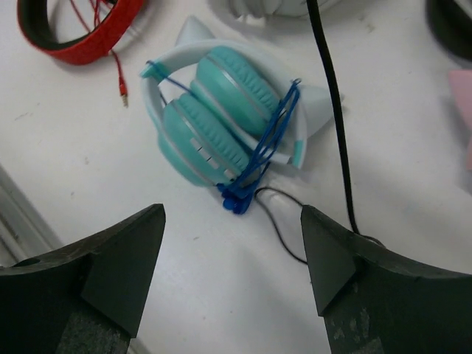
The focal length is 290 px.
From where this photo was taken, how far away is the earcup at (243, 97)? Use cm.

Somewhere near 22.7 centimeters.

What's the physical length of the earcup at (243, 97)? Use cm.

Somewhere around 7.6 centimeters.

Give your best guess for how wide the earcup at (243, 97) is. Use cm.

Approximately 4.6 centimeters.

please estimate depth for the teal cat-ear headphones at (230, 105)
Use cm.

Estimated at 23.0 centimeters.

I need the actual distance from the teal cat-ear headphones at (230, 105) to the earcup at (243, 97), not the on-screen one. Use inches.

They're about 0.5 inches apart.

